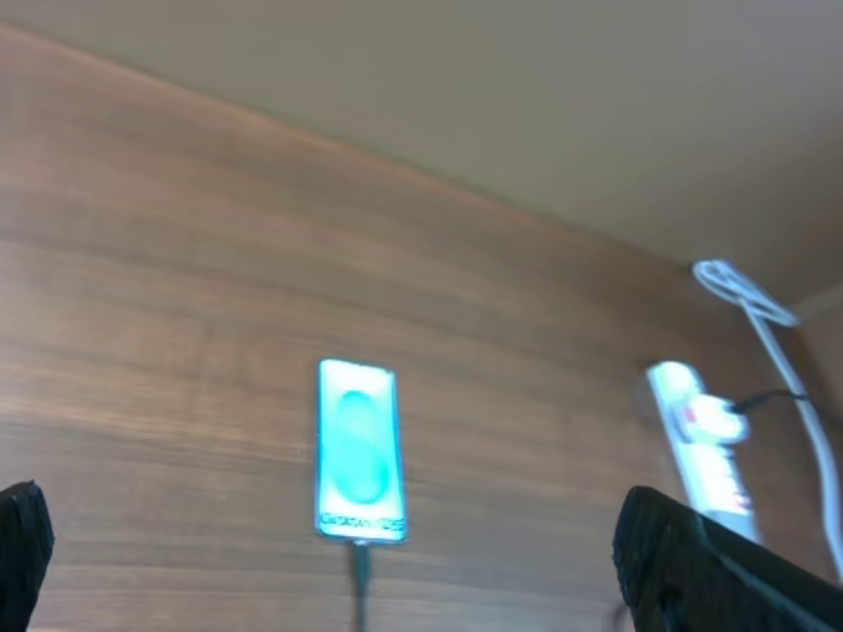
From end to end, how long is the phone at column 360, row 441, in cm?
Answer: 14.1cm.
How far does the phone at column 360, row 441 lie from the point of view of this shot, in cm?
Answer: 46.8cm.
